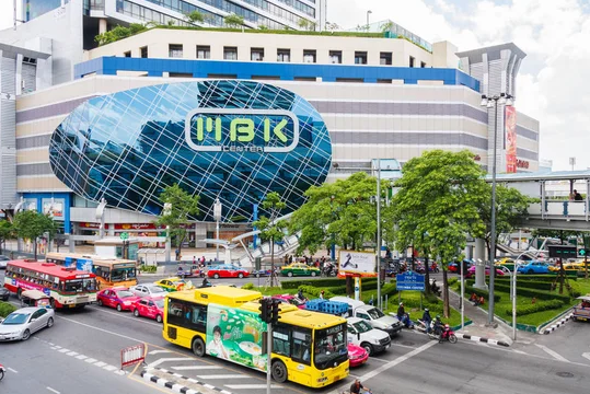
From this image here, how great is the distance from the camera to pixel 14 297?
33.3 meters

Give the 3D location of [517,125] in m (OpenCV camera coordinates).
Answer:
(36.02, -11.62, 77.04)

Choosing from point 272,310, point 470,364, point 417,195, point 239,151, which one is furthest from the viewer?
point 239,151

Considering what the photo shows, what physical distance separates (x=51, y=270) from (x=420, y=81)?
56.7m

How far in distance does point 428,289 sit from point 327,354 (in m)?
17.7

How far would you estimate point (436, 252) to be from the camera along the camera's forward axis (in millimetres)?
26992

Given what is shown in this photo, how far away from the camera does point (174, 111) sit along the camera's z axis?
60.0 metres

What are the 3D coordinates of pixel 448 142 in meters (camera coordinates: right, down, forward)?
(21.17, -7.49, 65.73)

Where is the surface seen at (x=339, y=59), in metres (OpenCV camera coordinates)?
(6.83, -20.88, 72.29)

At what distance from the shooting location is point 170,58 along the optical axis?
6507 centimetres

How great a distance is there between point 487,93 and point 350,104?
23293 millimetres

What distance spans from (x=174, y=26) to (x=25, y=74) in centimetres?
2529

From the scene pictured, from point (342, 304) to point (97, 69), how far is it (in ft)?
180

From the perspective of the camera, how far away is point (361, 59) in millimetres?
72642

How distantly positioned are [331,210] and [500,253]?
41.8 meters

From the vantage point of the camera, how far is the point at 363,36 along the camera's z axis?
7173 centimetres

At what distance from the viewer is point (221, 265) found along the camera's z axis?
46.5 m

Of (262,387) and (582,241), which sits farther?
(582,241)

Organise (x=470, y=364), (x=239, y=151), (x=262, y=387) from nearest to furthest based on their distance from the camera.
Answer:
(x=262, y=387), (x=470, y=364), (x=239, y=151)

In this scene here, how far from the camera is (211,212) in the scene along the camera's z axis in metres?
62.4

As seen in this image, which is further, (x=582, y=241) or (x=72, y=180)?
(x=582, y=241)

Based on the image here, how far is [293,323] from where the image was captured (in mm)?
17163

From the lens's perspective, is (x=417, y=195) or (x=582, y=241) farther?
(x=582, y=241)
